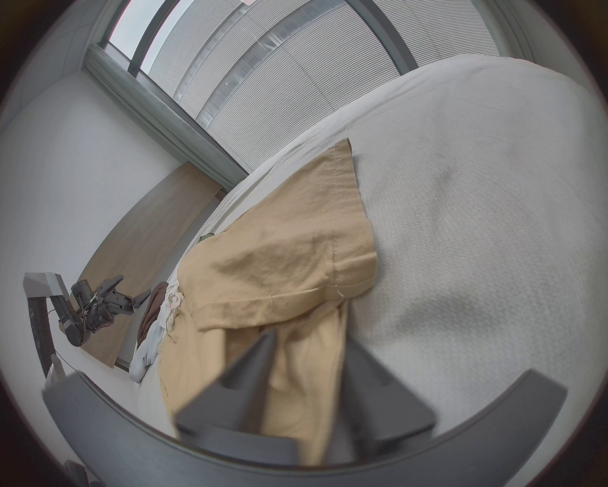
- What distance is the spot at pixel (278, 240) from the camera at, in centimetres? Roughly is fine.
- About 10 cm.
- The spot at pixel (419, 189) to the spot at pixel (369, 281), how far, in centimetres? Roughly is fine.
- About 8 cm.
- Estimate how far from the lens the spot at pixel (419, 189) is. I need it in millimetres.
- About 99 mm.
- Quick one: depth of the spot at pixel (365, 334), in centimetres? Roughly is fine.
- About 7 cm.
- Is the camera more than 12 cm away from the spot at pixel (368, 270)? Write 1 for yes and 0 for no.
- 0
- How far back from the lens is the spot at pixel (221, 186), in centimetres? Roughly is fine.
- About 131 cm.
